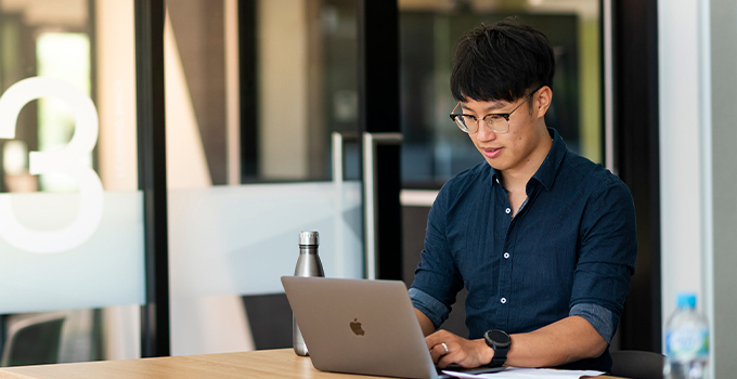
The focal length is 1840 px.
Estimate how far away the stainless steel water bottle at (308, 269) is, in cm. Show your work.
Edges: (311, 230), (306, 356)
Actual size ≈ 23.9 cm
Size in pixels = √((311 - 306)² + (356 - 230)²) = 126 px
Distance = focal length × actual size / size in pixels = 1840 × 23.9 / 126 = 349.0 cm
